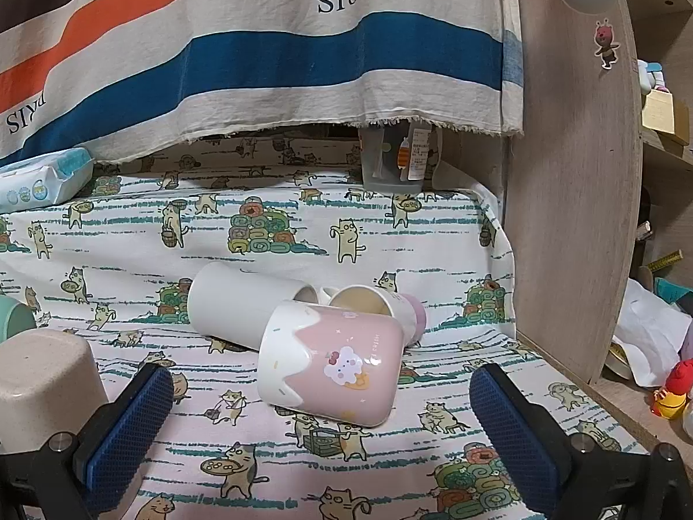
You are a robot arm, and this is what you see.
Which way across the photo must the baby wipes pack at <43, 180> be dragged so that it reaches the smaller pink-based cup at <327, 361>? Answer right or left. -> Right
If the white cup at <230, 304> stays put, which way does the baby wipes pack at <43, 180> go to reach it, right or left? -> Right
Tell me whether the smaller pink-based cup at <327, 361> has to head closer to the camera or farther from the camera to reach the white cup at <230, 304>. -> Farther
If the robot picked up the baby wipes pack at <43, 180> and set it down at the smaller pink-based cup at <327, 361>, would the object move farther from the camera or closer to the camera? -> Closer
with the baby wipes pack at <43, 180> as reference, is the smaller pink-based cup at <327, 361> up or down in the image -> Down
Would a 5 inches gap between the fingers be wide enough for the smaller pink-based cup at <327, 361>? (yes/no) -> Yes
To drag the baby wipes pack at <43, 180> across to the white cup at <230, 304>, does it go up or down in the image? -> Down
